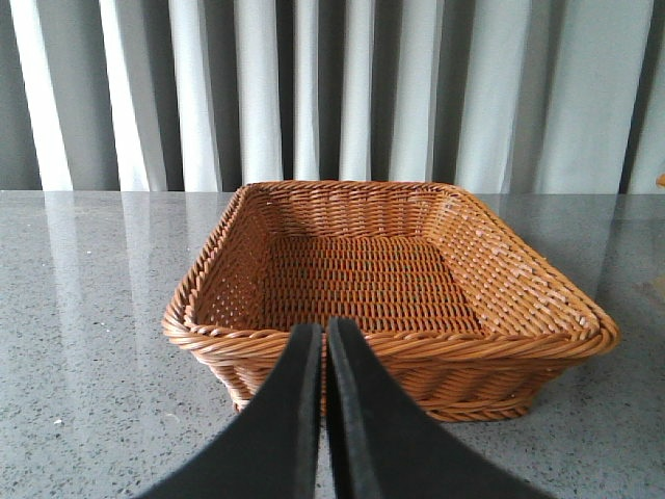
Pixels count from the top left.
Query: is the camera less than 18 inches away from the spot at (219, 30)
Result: no
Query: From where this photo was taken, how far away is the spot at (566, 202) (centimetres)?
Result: I'd estimate 73.2 centimetres.
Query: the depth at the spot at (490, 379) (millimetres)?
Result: 280 millimetres, roughly.
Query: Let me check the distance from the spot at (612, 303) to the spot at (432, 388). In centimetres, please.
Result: It comes to 24.3 centimetres.
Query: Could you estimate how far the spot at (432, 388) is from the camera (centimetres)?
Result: Roughly 28.5 centimetres from the viewpoint.
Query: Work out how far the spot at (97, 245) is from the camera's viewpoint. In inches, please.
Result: Estimated at 21.9 inches.
